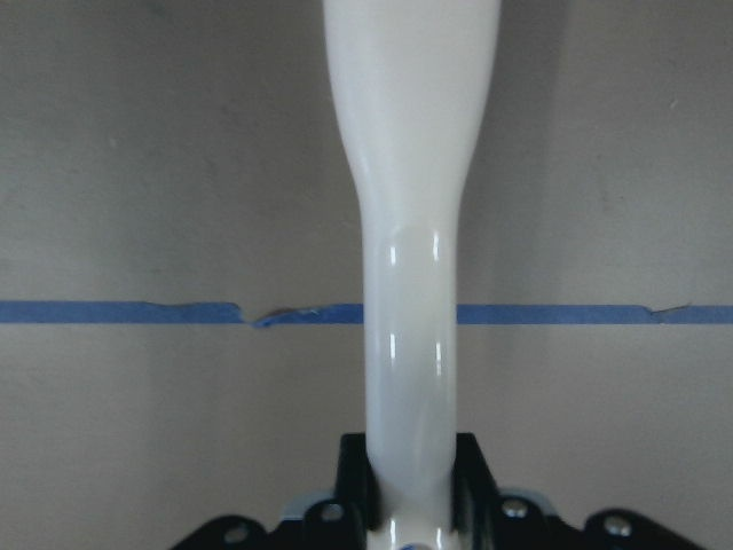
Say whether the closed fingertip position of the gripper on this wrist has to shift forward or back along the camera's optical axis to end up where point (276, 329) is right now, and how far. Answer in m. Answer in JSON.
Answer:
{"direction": "forward", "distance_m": 0.071}

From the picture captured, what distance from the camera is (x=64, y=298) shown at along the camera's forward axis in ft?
0.698

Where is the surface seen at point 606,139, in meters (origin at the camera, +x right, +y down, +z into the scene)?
(0.096, -0.054, 0.217)

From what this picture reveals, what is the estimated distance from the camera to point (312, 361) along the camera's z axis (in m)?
0.239

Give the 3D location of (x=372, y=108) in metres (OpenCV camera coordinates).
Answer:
(0.000, -0.038, 0.124)

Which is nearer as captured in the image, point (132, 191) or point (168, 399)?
point (132, 191)

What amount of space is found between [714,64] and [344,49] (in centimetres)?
17.0

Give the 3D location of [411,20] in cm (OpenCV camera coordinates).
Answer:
(0.9, -5.7, 11.9)

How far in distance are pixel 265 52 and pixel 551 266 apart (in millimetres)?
148

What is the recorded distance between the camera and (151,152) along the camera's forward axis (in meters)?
0.196

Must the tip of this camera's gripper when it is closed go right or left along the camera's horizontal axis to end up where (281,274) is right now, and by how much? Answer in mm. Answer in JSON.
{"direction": "left", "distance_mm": 49}

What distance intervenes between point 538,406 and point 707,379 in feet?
0.299

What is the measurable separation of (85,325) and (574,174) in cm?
21.2

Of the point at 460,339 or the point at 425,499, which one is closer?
the point at 425,499

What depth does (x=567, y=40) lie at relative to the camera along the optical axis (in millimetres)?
200

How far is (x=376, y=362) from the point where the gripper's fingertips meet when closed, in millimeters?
46

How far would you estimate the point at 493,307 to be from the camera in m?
0.240

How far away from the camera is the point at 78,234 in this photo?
0.204 metres

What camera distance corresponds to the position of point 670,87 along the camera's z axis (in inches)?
8.36

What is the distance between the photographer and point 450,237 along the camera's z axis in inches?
5.20

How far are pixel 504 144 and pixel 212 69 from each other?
0.375ft

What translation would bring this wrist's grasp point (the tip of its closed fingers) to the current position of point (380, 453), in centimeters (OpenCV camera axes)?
(-0.9, -1.3, -2.4)

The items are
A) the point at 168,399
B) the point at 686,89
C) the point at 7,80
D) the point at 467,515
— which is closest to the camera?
the point at 467,515

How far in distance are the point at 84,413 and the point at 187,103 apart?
5.65 inches

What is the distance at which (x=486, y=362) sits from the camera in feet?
0.824

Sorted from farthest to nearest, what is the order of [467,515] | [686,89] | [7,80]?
[686,89] > [7,80] > [467,515]

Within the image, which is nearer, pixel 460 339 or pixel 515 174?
pixel 515 174
